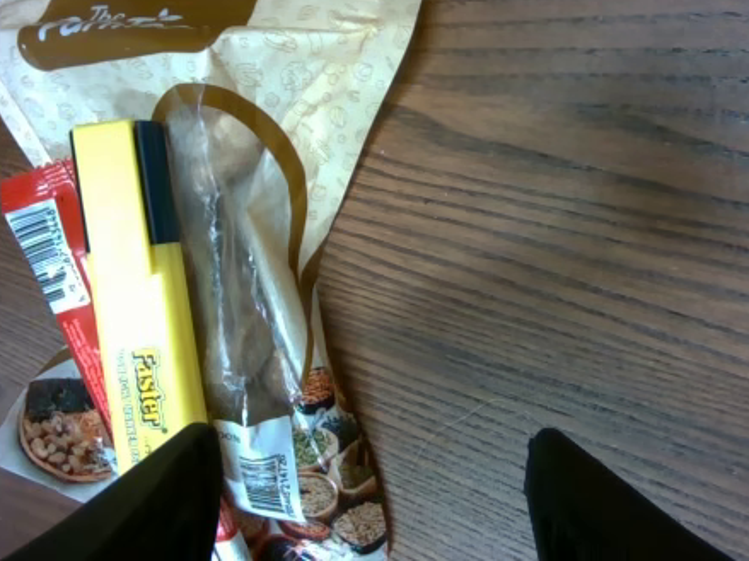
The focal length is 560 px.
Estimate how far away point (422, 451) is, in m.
0.175
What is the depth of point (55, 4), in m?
0.165
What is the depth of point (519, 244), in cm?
15.3
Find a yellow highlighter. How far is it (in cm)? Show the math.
Location: (120, 149)
Opposite edges: (94, 300), (185, 287)
Size in pixels = √((185 - 94)² + (300 - 287)²) = 92 px
True size ≈ 2.3 cm
Depth = focal length · true size / size in pixels = 560 · 2.3 / 92 = 14.0 cm
